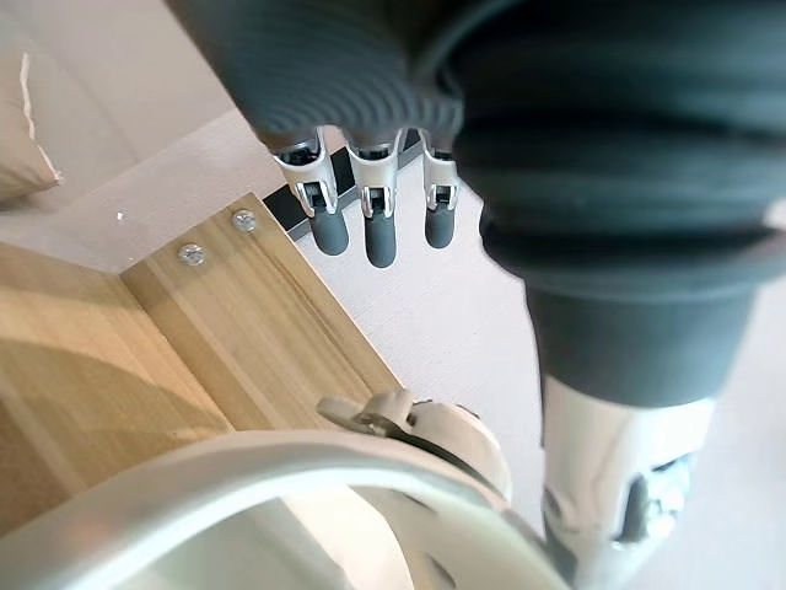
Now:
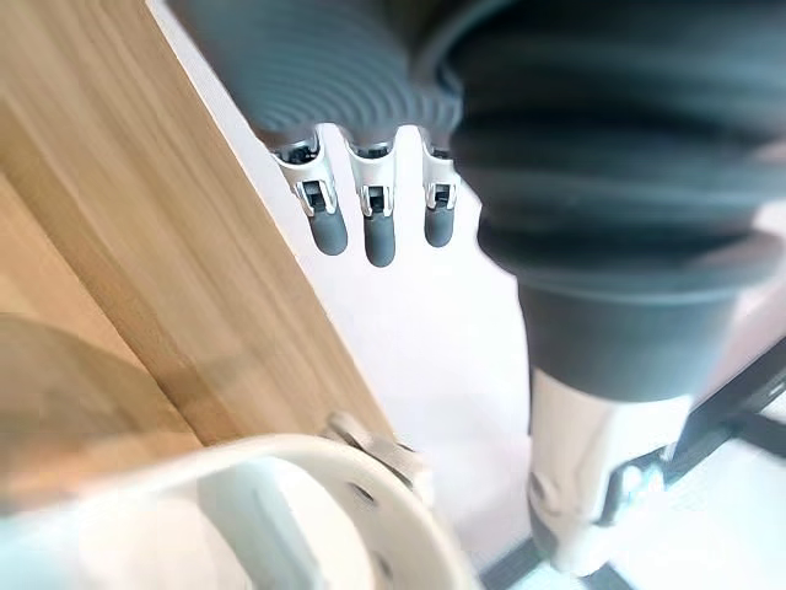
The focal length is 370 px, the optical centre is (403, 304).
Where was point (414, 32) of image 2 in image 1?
on the gripper
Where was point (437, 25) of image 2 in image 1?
on the gripper
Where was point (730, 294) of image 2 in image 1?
on the gripper
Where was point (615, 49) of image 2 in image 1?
on the gripper
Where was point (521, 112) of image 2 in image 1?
on the gripper
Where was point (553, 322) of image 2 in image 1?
on the gripper
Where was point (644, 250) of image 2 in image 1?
on the gripper
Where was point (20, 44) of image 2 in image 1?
out of view
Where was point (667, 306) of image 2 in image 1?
on the gripper
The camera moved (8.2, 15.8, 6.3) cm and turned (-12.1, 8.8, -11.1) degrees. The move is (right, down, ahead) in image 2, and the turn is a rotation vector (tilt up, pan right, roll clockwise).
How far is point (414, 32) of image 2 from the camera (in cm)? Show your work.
In image 1: it moves with the camera, so can't triangulate
Depth ≈ 5.0 cm
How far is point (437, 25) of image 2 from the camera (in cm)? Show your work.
In image 1: it moves with the camera, so can't triangulate
Depth ≈ 4.6 cm
